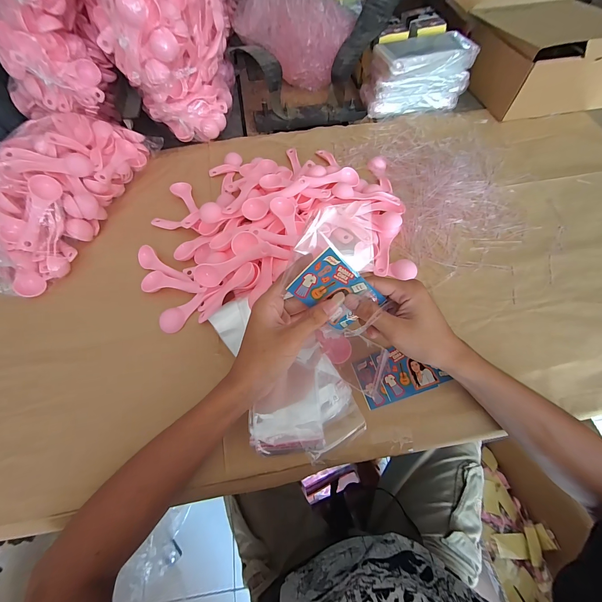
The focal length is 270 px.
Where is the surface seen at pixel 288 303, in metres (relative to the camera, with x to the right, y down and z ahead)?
(-0.013, 0.003, 0.286)

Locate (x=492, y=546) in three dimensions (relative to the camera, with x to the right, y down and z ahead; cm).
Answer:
(63.0, 80.7, 89.6)

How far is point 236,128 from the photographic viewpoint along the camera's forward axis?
594 mm

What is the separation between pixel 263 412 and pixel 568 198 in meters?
0.595

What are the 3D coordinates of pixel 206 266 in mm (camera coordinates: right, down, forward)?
(-123, -45, 358)

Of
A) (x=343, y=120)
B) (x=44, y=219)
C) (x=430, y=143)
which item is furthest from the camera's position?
(x=343, y=120)

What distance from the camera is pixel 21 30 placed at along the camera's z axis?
0.406 metres

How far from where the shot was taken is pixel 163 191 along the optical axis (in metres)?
0.507

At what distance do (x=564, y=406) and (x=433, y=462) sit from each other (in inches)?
12.30

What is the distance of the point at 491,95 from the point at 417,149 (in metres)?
0.241

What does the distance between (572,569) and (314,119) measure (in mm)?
761

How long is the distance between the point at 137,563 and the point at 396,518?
35.91 inches

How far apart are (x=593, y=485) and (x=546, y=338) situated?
0.524 ft

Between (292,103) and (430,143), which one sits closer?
(430,143)

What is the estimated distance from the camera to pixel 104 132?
479 mm

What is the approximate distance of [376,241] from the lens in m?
0.437

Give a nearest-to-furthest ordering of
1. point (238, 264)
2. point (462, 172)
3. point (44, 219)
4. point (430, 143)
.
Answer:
point (238, 264) → point (44, 219) → point (462, 172) → point (430, 143)

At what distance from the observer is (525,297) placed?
37.8 cm

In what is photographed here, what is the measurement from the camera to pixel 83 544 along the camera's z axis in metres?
0.239

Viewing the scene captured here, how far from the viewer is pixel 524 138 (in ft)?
1.800

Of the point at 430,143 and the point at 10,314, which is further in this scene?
the point at 430,143

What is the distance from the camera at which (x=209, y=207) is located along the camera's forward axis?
413 mm

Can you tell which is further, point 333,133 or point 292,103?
point 292,103
